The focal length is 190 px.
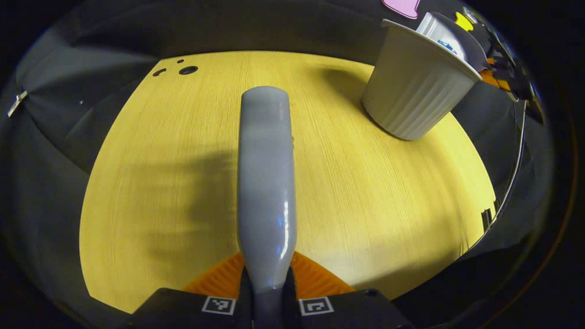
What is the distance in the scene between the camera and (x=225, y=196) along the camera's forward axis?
0.224 meters

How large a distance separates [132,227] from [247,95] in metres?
0.241

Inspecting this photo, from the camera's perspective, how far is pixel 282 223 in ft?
0.325

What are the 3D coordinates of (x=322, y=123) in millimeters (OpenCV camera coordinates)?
(55, -84, 330)

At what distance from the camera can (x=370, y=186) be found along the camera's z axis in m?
0.277

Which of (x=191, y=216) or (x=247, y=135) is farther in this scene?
(x=191, y=216)

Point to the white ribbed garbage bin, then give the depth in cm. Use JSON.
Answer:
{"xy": [413, 93], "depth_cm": 25.2}

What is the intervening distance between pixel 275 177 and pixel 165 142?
24.4 centimetres

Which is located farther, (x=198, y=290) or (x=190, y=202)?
(x=190, y=202)

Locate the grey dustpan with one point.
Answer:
(469, 48)

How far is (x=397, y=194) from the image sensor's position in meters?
0.280

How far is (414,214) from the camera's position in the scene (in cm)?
26.5

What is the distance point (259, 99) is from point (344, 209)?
0.655ft

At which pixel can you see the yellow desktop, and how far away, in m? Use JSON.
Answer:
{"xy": [363, 210], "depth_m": 0.253}

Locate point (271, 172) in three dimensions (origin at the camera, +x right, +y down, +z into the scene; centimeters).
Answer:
(-1.2, 0.6, 10.8)

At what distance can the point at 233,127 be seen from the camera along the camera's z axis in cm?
28.6

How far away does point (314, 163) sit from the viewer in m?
0.280

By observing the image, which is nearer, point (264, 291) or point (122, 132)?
point (264, 291)

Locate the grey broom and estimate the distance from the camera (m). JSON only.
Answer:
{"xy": [267, 187], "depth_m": 0.105}

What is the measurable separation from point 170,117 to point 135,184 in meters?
0.150

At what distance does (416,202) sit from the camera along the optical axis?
279 mm
